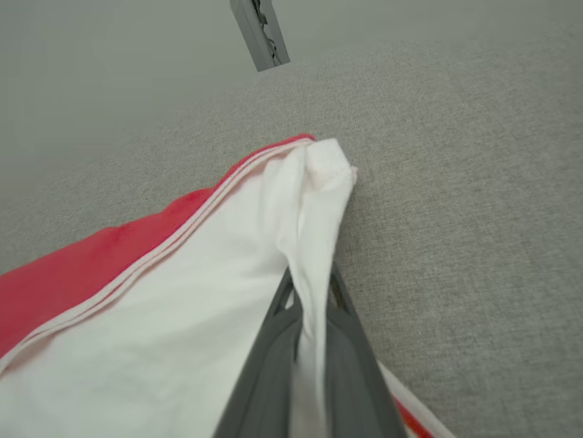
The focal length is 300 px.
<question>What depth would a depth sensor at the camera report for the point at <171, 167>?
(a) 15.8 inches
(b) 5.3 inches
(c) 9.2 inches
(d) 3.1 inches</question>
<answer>c</answer>
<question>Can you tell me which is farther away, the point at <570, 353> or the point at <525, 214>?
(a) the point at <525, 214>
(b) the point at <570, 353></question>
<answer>a</answer>
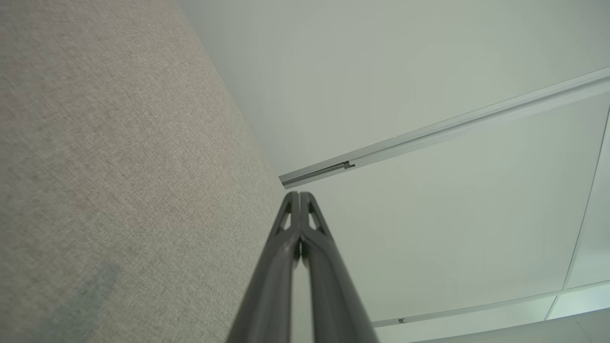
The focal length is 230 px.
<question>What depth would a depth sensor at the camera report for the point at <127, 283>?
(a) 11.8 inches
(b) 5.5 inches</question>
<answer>b</answer>
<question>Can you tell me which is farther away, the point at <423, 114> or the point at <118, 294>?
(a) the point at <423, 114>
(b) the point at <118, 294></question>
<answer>a</answer>
